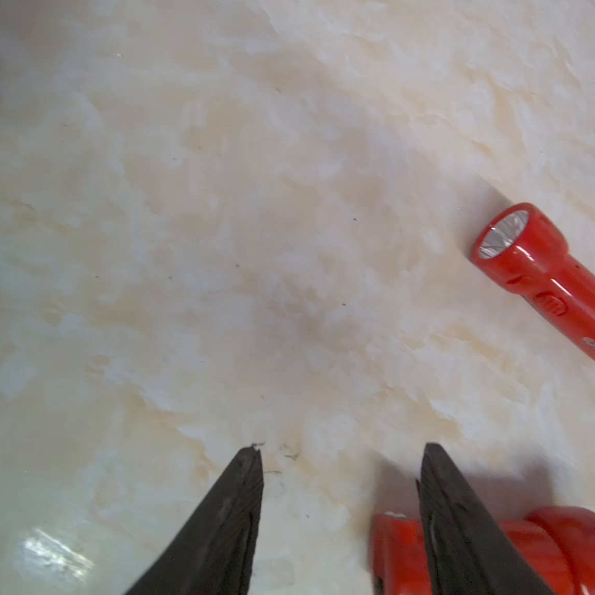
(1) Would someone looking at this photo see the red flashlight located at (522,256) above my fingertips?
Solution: yes
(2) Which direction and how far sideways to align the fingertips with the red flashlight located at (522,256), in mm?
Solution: 102 mm right
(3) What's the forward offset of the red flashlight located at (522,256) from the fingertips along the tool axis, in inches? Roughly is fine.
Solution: 4 in
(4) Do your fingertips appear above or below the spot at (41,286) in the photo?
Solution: below
